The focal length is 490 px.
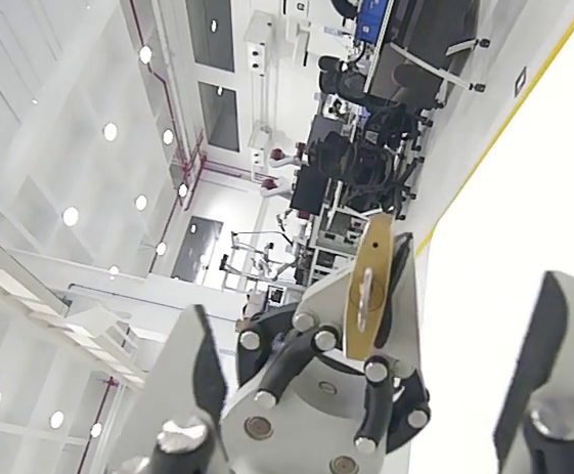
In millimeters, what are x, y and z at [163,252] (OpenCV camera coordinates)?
(-1406, 160, 5968)

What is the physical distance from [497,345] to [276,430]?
0.784 feet

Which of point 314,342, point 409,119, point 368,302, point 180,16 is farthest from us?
point 180,16

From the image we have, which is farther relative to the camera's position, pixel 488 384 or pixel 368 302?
pixel 488 384

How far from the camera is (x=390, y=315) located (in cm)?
17.5

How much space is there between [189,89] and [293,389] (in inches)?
243.73

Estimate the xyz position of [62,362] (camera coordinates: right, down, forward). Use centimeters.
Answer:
(-239.3, 133.2, 541.2)

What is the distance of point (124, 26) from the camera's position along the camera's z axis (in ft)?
16.59

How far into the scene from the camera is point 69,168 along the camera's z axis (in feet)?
15.77

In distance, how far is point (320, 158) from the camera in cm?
457.4

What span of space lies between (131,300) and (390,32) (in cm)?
311.3

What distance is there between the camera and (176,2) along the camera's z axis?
5.42 meters

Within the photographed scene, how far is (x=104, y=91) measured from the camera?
203.39 inches

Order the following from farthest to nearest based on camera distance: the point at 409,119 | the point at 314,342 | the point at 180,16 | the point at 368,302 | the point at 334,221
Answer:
the point at 180,16
the point at 334,221
the point at 409,119
the point at 314,342
the point at 368,302

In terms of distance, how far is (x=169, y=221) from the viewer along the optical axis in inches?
239.68

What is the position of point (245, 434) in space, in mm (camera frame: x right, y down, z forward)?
(-16, 79, 196)

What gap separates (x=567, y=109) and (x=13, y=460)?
5634 mm

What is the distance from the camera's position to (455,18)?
117.12 inches

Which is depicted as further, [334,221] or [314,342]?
[334,221]

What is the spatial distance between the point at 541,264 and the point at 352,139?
4.32m

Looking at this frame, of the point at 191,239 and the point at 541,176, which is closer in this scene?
the point at 541,176

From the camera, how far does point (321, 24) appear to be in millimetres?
4140

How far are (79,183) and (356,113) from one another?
2.63 metres
